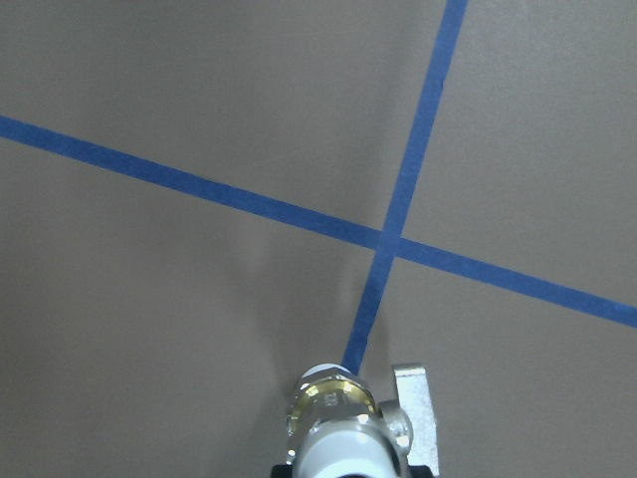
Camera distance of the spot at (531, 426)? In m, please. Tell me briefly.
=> The depth is 0.238 meters.
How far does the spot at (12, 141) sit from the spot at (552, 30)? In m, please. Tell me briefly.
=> Around 0.271 meters, point to point.
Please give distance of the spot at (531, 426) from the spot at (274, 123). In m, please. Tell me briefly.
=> I get 0.203 meters.
